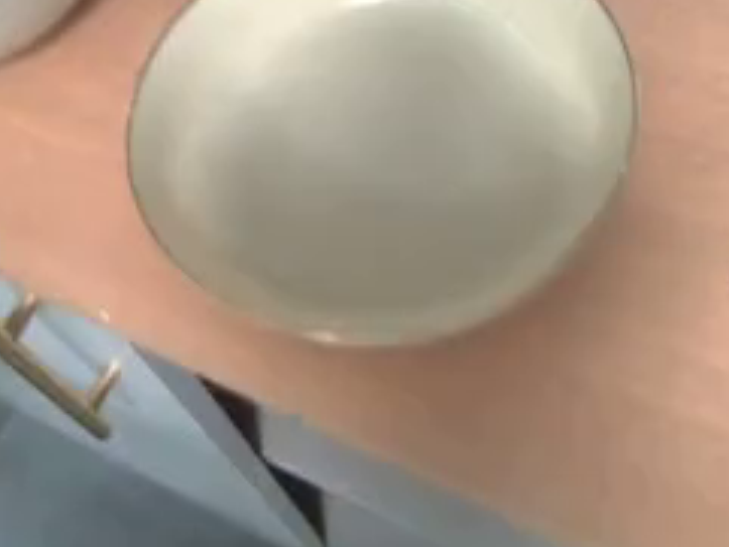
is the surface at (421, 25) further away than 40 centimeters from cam no
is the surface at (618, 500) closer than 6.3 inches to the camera no
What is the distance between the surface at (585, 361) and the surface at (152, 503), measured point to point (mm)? ~869 millimeters
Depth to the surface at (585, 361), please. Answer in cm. ~26.4 centimeters
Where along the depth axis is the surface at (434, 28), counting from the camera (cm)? ~32.2 centimeters
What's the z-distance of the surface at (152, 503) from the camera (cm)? ~105.5 centimeters
